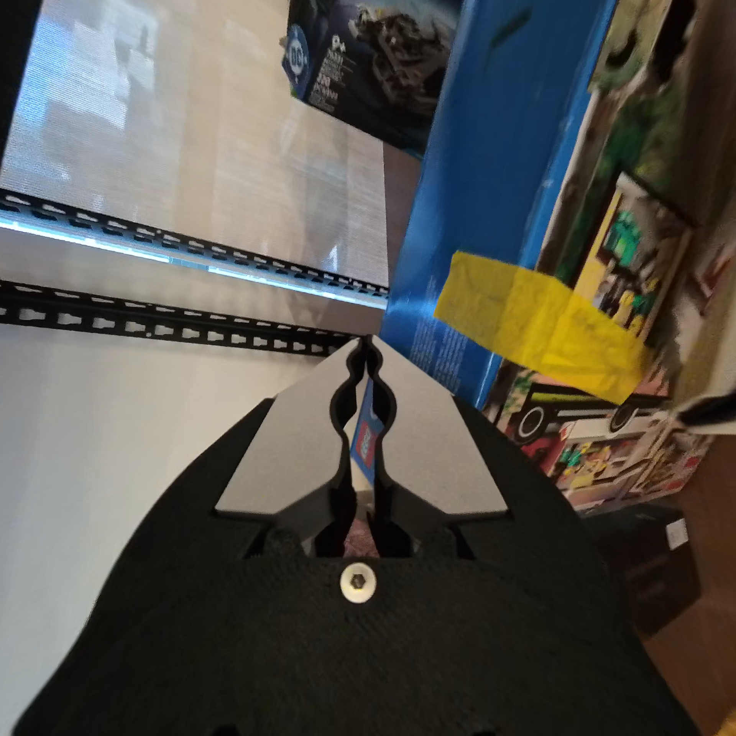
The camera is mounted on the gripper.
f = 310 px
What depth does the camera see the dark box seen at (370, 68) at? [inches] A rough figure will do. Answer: 12 in
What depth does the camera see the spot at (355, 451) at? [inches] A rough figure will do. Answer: 7 in
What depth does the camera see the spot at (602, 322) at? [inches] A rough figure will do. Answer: 4 in
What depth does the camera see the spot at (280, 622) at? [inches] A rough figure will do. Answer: 2 in
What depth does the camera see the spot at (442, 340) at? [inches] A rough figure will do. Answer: 5 in
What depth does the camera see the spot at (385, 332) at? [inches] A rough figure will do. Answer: 6 in
